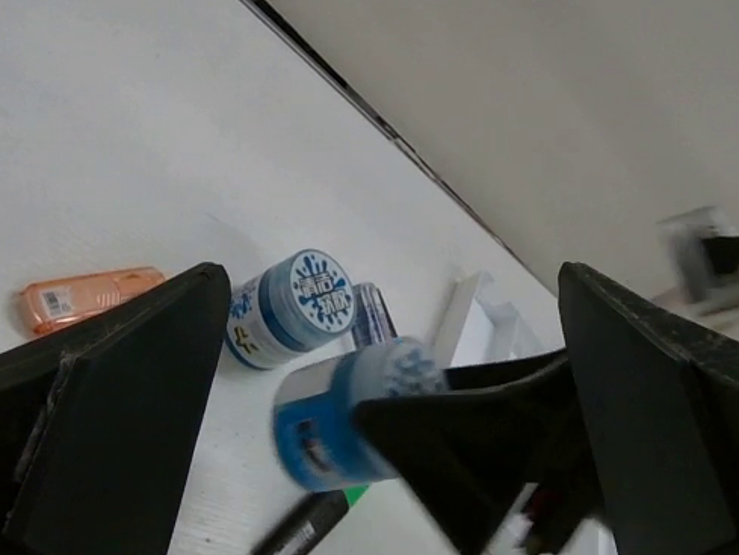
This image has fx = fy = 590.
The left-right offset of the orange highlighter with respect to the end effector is 186 mm to the left.
